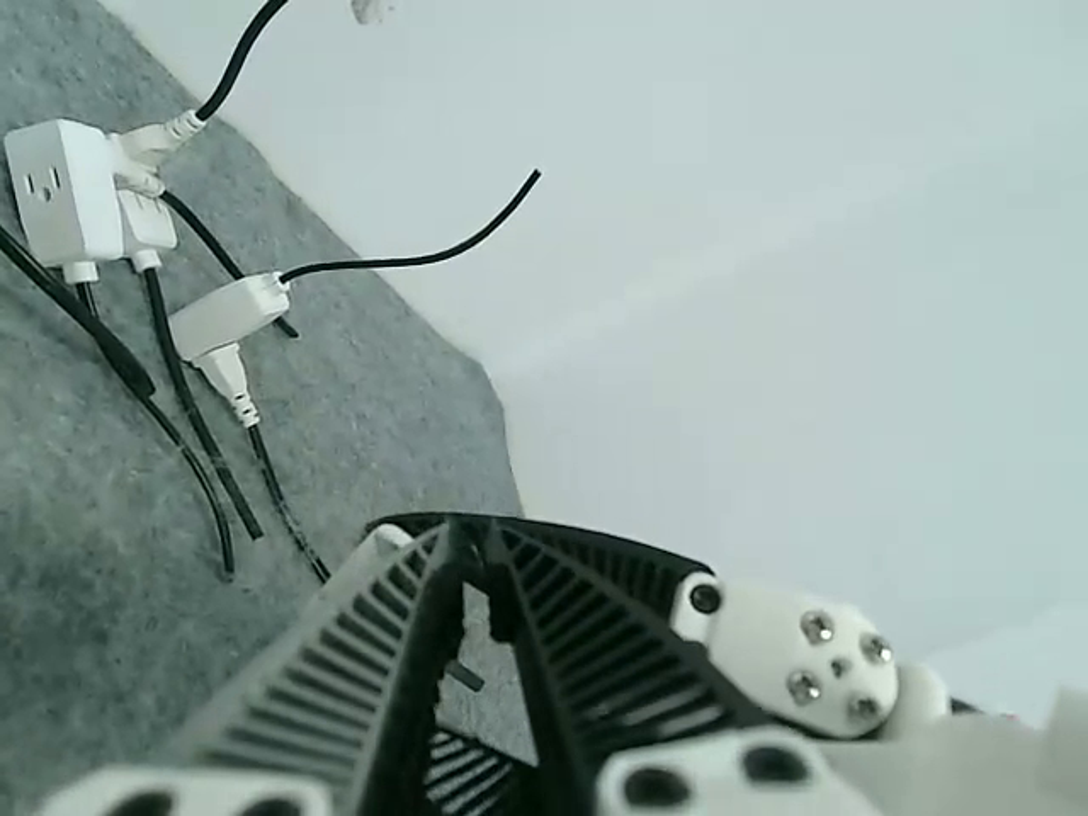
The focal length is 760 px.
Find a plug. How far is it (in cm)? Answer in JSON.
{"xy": [58, 160], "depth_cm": 27.1}
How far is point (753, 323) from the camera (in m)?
0.743
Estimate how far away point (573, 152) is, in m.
0.596
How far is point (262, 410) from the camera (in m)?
0.385
